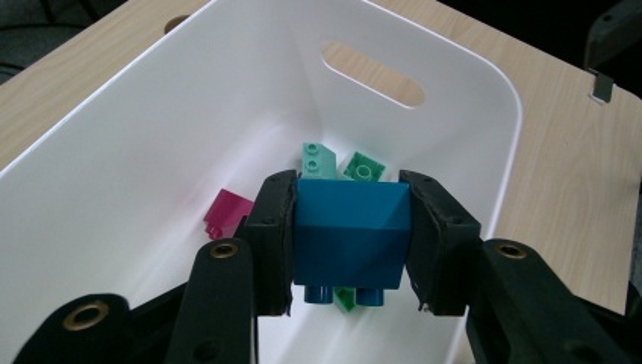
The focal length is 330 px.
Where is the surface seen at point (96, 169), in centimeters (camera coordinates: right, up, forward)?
(-11.8, 0.7, 17.1)

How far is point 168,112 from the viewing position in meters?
0.201

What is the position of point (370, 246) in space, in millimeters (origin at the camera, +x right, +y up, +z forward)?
(14, -18, 92)

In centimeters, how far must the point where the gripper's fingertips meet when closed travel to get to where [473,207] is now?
9.2

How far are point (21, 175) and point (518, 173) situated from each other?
1.269 ft

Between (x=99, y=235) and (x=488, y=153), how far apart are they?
234mm

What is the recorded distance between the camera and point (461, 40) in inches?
16.51

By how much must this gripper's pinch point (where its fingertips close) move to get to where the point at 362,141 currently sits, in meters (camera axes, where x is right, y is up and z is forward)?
(0.029, 0.044, 0.189)

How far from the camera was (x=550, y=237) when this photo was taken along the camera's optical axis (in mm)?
311

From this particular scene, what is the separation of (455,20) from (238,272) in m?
0.481

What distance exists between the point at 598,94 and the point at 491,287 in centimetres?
47.5

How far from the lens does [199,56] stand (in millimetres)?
197

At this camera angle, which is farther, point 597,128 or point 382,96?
point 597,128

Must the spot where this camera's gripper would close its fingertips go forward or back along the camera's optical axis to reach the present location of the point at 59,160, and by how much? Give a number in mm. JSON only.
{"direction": "forward", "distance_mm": 35}

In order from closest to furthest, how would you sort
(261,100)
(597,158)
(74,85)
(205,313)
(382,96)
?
(205,313), (382,96), (261,100), (74,85), (597,158)

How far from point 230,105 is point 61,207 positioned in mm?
132

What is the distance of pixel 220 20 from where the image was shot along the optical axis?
0.647 feet

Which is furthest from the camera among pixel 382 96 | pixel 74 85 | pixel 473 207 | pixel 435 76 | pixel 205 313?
pixel 74 85

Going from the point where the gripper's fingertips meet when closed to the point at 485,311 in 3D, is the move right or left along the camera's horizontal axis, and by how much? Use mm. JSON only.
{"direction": "right", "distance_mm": 25}

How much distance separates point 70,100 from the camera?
31.8 centimetres

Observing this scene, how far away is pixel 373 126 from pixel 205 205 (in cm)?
15.7

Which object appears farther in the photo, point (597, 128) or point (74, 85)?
point (597, 128)

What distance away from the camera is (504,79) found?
18.2cm

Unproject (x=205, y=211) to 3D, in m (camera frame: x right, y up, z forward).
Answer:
(-0.098, -0.025, 0.277)

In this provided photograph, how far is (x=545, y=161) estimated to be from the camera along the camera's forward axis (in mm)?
350

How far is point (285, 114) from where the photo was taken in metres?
0.315

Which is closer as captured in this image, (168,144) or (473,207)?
(473,207)
